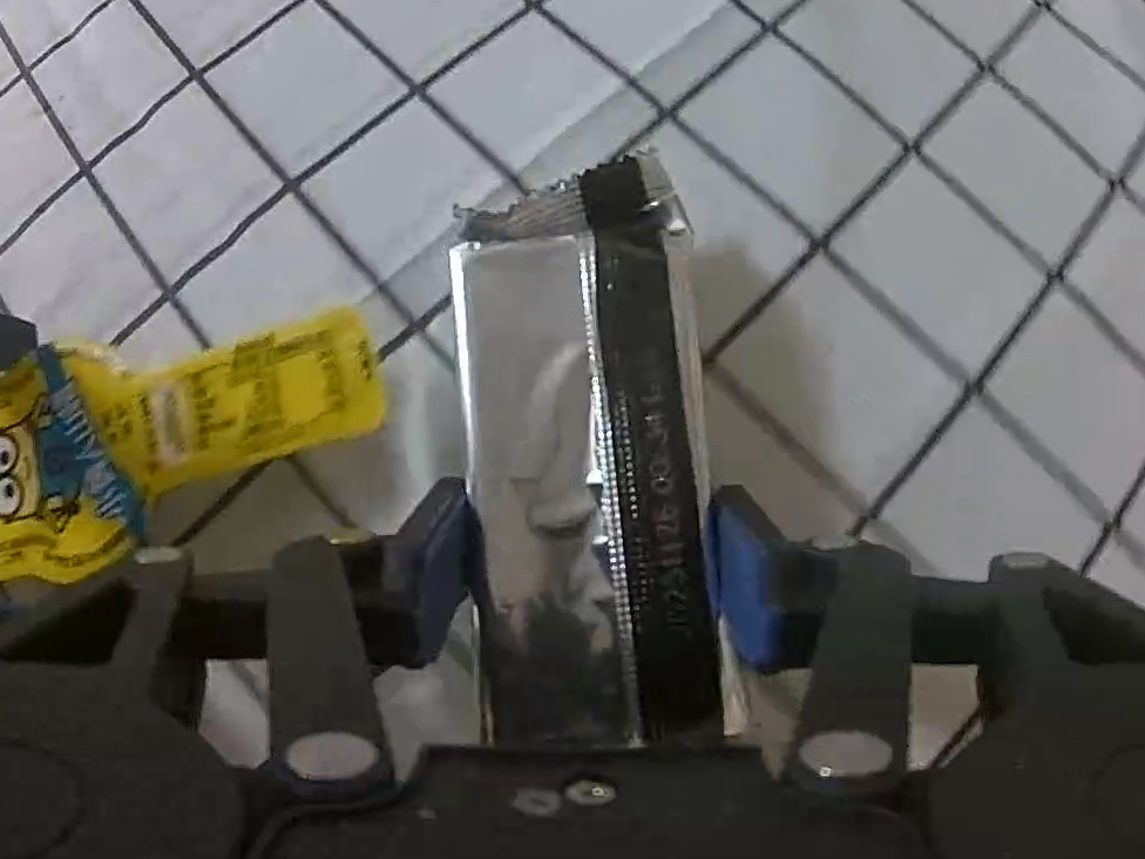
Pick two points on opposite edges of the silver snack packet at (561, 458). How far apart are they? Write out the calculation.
Actual span ≈ 3.7 cm
Opposite edges: (468, 470), (703, 442)
Span in pixels = √((703 − 468)² + (470 − 442)²) = 237 px
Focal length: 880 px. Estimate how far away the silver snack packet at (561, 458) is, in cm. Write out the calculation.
Depth = focal length × actual span ÷ span in pixels = 880 × 3.7 ÷ 237 = 13.7 cm
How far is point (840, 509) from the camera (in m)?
0.170
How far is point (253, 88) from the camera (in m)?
0.204
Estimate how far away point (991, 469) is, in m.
0.173
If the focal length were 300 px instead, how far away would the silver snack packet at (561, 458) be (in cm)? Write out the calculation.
Depth = focal length × actual span ÷ span in pixels = 300 × 3.7 ÷ 237 = 4.7 cm
